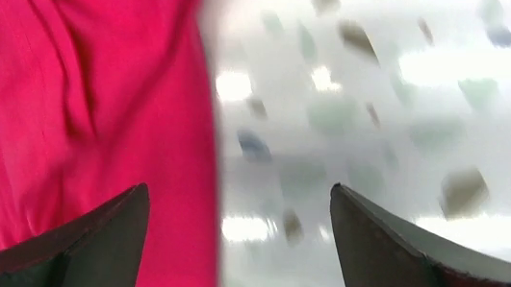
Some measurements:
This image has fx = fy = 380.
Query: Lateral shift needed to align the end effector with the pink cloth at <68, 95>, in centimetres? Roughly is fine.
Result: left 9
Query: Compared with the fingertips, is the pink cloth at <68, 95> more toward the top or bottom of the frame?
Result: top
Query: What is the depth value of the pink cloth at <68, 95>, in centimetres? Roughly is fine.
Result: 20
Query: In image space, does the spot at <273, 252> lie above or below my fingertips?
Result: below
